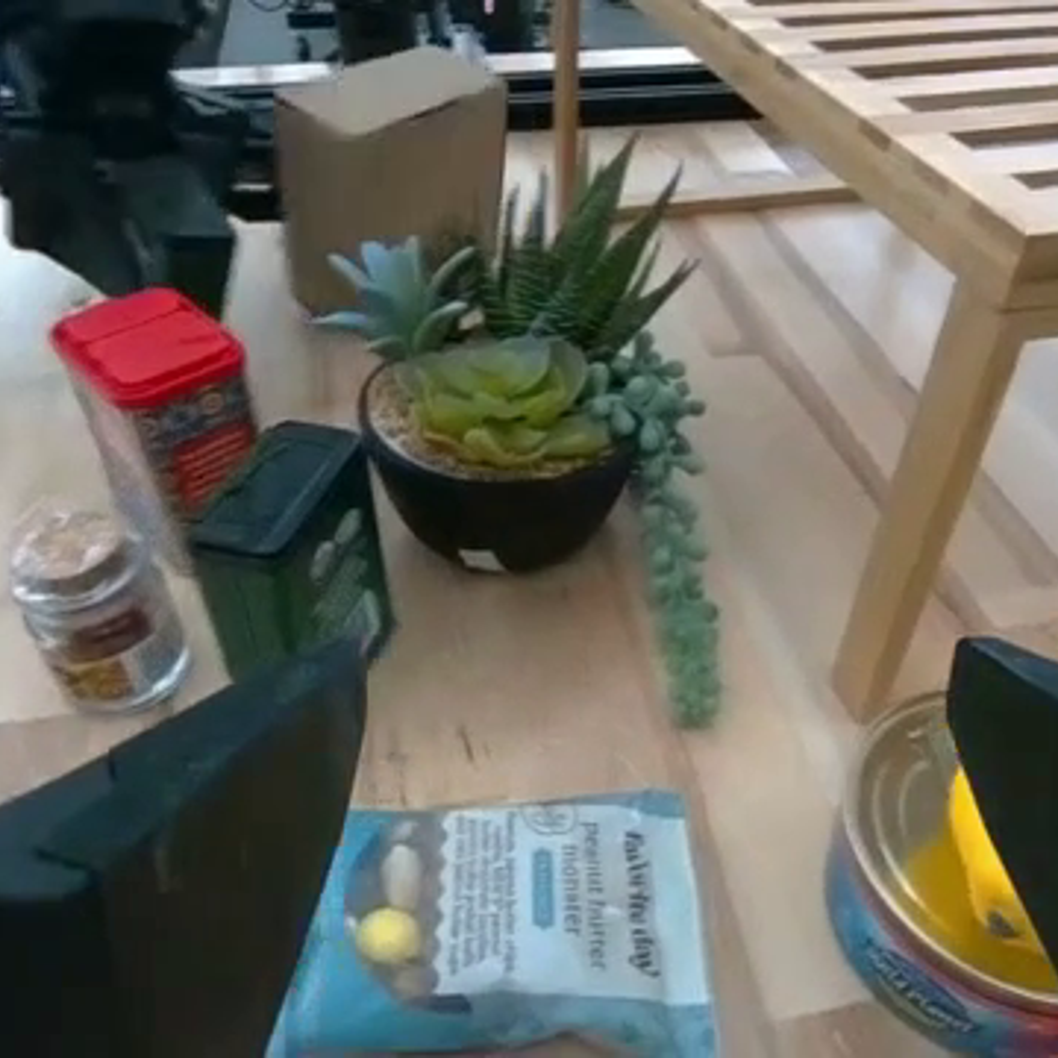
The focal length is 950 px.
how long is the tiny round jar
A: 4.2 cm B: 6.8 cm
B
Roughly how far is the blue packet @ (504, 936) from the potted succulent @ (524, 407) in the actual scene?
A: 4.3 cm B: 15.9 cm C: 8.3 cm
B
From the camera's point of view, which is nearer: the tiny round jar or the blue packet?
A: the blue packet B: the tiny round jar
A
